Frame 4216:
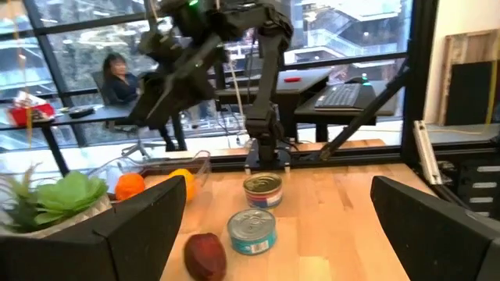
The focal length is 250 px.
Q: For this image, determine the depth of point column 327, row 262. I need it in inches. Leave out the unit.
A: 16.8
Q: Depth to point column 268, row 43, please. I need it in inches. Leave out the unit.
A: 24.0
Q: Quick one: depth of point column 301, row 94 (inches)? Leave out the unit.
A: 44.6
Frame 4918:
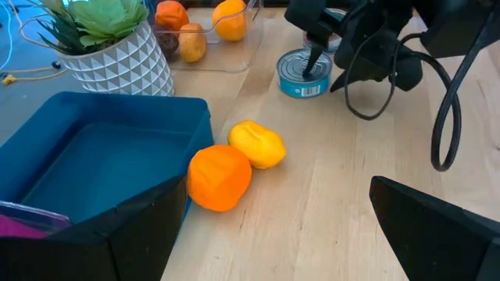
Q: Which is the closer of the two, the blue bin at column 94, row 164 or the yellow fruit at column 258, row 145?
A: yellow fruit
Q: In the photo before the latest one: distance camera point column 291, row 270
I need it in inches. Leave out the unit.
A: 16.4
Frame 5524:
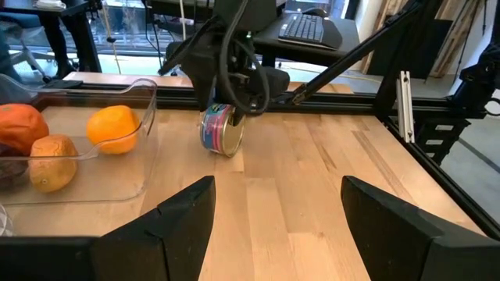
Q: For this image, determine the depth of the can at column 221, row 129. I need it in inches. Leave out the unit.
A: 14.6
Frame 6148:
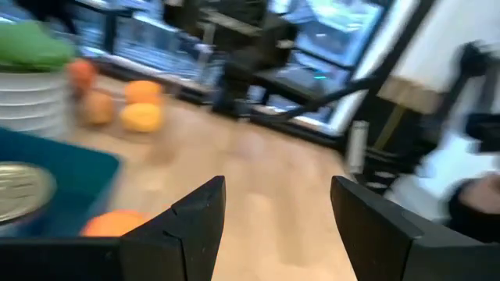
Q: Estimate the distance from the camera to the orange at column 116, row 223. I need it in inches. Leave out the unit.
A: 9.6
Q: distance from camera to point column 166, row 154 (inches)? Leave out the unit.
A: 18.0
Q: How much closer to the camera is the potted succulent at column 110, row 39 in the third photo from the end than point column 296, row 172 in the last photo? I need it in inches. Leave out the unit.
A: 8.5
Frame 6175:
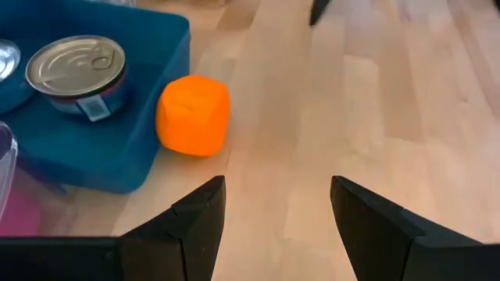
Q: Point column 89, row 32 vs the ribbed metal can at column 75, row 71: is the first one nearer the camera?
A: No.
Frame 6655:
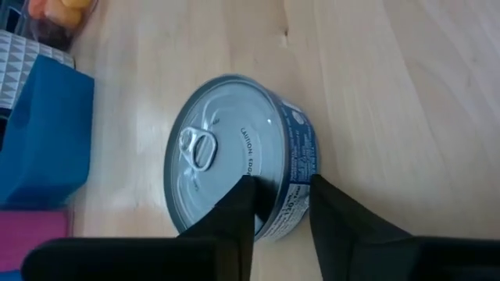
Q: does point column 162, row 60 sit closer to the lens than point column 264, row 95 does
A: No.
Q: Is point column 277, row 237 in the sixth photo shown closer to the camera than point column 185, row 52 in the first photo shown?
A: Yes.
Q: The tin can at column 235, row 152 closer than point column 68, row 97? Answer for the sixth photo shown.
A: Yes.
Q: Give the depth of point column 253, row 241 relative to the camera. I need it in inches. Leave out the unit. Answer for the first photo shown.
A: 17.8
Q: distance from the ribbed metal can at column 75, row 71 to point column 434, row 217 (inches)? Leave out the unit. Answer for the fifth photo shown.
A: 14.5
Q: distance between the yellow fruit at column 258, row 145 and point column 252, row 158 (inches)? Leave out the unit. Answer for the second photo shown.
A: 0.7
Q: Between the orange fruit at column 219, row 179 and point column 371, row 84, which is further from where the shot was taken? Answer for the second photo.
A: point column 371, row 84
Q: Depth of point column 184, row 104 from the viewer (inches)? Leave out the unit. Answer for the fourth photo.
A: 26.0
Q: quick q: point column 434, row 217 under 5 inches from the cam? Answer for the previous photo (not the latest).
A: No.
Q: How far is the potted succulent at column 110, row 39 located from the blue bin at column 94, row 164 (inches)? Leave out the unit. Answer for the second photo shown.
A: 7.1
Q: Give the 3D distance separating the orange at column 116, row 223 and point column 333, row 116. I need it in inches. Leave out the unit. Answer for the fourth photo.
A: 27.1
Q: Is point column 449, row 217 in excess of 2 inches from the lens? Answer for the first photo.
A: Yes.
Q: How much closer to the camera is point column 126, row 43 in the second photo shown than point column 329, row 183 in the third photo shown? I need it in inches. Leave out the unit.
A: 2.3
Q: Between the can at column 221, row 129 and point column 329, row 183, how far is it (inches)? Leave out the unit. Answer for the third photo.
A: 7.6
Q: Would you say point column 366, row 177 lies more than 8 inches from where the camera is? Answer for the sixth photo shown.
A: No.
